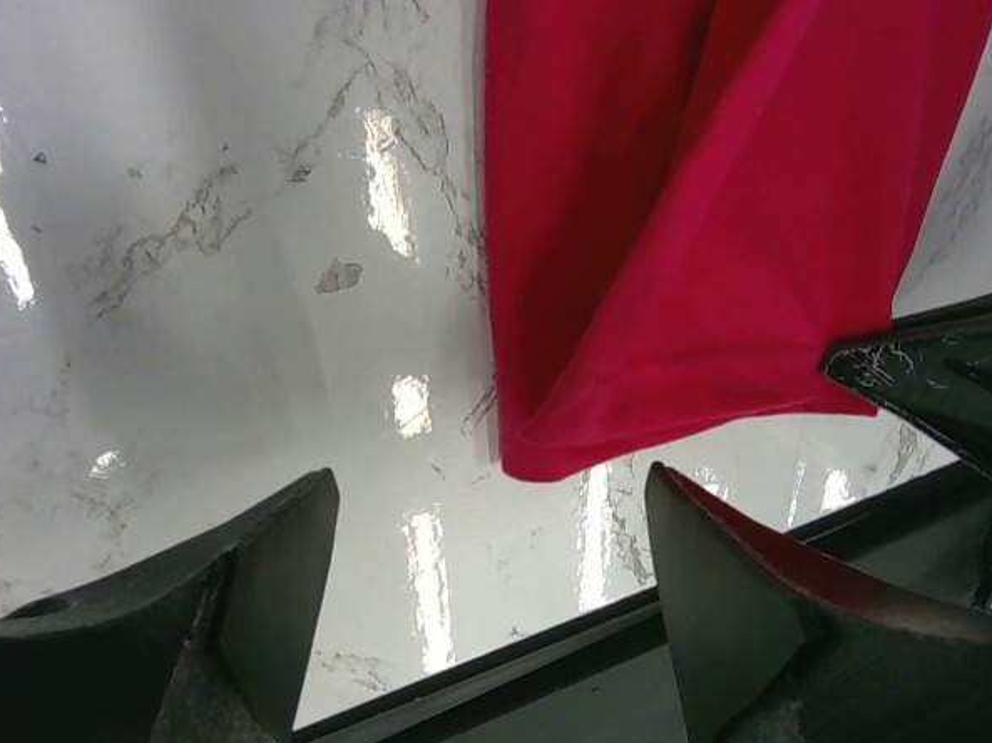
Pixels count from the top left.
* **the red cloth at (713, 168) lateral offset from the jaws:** right: 54 millimetres
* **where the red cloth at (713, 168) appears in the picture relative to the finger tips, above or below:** above
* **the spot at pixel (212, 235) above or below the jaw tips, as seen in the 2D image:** above
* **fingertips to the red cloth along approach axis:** 61 millimetres
